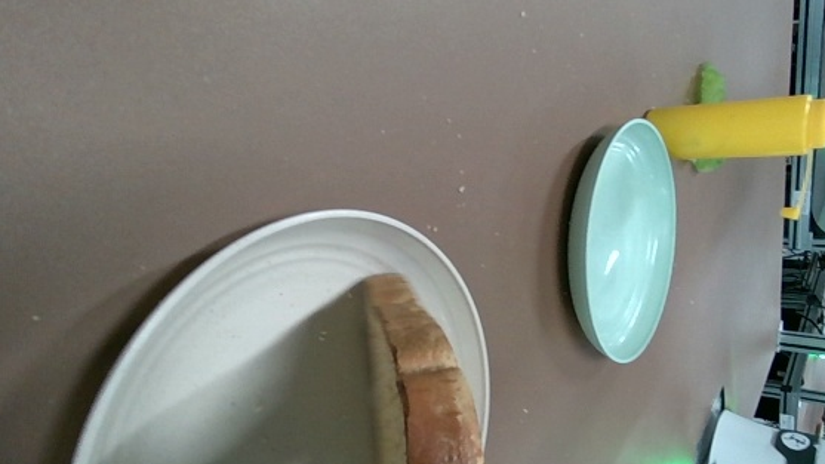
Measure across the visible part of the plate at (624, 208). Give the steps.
Physical size ~ 19.5 cm
Edges: (621, 128), (621, 362)
Size in the image = 362 - 128 = 234 px
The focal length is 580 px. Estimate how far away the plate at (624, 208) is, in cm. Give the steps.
Depth = focal length * physical size / size in the image = 580 * 19.5 / 234 = 48.3 cm
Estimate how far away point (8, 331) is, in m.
0.16
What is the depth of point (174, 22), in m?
0.19
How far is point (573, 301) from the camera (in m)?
0.44
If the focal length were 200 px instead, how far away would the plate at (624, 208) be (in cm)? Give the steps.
Depth = focal length * physical size / size in the image = 200 * 19.5 / 234 = 16.7 cm
